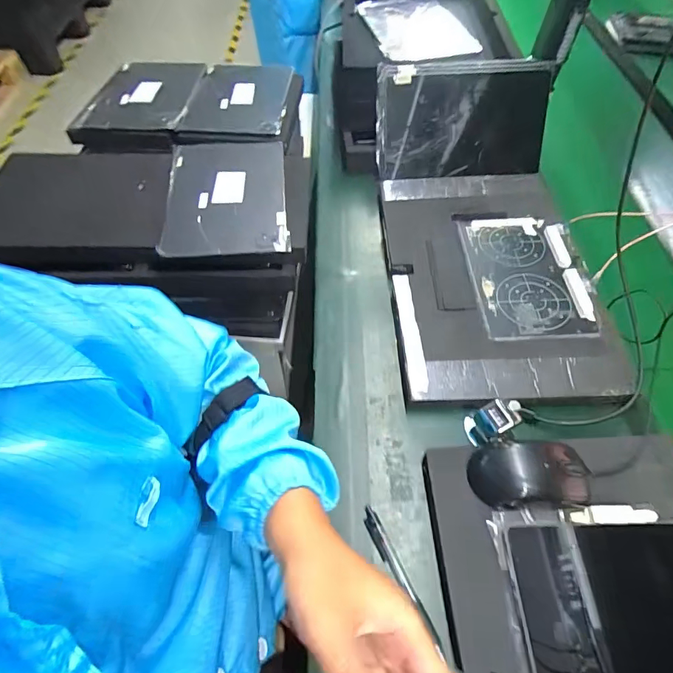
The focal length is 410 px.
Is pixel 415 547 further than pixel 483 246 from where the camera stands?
No

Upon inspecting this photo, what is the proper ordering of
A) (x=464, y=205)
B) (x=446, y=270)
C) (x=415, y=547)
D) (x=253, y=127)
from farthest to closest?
(x=253, y=127)
(x=464, y=205)
(x=446, y=270)
(x=415, y=547)

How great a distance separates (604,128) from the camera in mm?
1218

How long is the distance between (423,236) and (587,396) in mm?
292

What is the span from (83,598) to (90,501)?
52 mm

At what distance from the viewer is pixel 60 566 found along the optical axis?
0.683 feet

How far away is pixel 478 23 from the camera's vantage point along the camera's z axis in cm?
81.8

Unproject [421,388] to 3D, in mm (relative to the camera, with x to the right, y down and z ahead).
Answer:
(96, 58, 464)

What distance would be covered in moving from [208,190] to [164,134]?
6.69 inches

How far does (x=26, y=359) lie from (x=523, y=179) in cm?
69.0

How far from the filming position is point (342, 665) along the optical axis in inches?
8.42

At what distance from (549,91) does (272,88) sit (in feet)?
1.543

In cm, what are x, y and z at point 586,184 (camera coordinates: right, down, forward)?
(82.5, -50.1, 136.5)

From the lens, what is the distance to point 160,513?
0.939 feet

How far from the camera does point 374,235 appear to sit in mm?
622

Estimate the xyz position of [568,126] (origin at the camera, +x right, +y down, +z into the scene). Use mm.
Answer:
(707, -639, 1258)

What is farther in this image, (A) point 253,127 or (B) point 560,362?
(A) point 253,127

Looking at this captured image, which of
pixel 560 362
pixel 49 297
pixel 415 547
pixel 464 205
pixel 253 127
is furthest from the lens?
pixel 253 127

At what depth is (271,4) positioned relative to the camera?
1060 mm

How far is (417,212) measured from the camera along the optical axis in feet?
2.028

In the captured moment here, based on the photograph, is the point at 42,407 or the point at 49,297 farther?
the point at 49,297

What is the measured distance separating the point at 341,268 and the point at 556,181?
3.862 ft

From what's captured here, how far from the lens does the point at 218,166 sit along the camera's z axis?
25.16 inches
